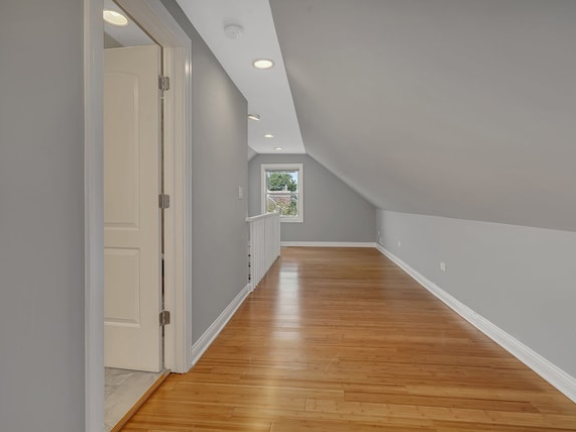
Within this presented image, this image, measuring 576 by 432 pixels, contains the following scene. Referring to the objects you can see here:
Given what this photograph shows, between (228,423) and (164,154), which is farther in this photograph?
(164,154)

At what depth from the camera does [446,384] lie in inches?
68.0

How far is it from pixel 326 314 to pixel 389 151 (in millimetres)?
1587

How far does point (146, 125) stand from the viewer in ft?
5.94

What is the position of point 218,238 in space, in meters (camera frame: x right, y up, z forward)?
(-0.57, -0.19, 2.47)

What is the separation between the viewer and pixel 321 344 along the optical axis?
2.22 meters

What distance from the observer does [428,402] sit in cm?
157

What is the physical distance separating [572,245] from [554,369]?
731mm

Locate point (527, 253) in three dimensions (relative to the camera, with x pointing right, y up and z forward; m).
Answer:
(1.58, -0.25, 1.99)

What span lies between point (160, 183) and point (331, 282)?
2.81 meters

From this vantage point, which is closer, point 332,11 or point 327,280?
point 332,11

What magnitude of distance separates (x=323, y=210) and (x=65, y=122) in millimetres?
6529

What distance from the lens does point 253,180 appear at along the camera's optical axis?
7477 mm

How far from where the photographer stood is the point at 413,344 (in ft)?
7.30

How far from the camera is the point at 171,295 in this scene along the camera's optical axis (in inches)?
72.1

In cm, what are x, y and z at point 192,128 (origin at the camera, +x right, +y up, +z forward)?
(-62, 56, 196)

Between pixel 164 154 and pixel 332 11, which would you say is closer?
pixel 332 11

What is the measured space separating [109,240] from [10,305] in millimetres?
1020

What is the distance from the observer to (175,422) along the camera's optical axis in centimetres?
144

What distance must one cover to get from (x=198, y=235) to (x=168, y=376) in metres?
0.87

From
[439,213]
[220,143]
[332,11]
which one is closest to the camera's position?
[332,11]

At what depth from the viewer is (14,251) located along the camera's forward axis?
0.89 metres

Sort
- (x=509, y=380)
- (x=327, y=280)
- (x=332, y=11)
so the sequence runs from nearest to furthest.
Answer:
1. (x=332, y=11)
2. (x=509, y=380)
3. (x=327, y=280)
